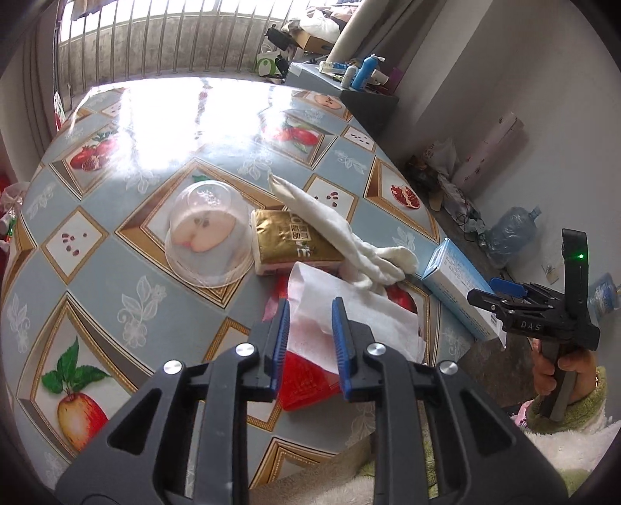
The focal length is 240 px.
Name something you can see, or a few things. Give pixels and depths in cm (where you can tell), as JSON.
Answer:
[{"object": "pale blue carton", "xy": [457, 282], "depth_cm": 23.6}, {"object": "gold packet", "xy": [291, 241], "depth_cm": 19.4}, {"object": "white paper napkin", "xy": [352, 315]}, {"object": "cream cloth", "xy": [345, 237], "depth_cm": 19.6}, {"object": "clear plastic dome lid", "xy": [207, 235]}, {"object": "tabletop", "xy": [116, 271], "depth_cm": 15.2}]

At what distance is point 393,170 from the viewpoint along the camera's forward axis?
38.8cm

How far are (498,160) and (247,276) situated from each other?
1794mm

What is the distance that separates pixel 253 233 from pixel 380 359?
0.505ft

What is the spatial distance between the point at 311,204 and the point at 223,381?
16.2 centimetres

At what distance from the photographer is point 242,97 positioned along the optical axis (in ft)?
1.22

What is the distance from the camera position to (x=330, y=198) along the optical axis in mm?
285

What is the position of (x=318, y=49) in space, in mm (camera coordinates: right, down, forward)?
(38, -1278, 1143)

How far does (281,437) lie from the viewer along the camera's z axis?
0.434 ft

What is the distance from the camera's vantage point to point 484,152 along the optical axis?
1.17 meters

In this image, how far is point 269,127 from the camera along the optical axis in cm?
33.4

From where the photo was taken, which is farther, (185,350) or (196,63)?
(196,63)

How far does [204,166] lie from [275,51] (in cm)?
202.9

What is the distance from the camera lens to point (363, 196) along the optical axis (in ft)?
1.02

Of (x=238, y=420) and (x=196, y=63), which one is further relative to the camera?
(x=196, y=63)

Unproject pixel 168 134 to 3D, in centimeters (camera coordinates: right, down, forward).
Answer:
(-20.0, -15.8, 26.0)

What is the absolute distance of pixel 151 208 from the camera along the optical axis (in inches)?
7.72
